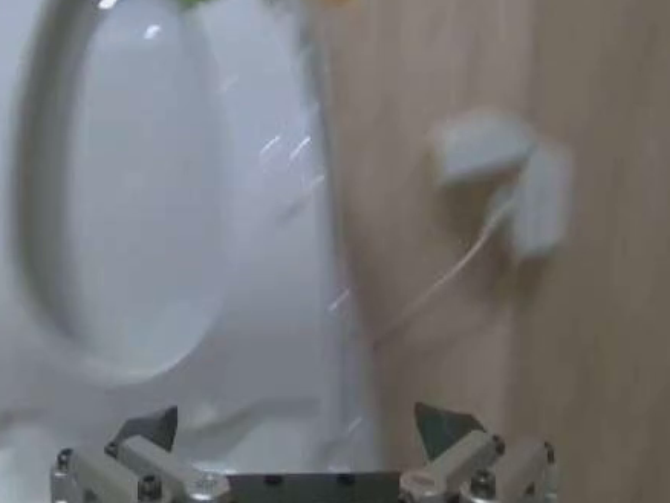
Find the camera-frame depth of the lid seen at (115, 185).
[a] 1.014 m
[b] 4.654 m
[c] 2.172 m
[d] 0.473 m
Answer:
d
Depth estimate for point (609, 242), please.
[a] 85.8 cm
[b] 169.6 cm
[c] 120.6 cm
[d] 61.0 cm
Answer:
d
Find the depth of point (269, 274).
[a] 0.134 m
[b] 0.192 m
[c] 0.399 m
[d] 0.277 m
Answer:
c
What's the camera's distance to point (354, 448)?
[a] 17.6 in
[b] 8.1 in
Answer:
a
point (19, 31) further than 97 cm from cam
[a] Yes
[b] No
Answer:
b
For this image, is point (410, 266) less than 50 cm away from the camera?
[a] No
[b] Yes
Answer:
a
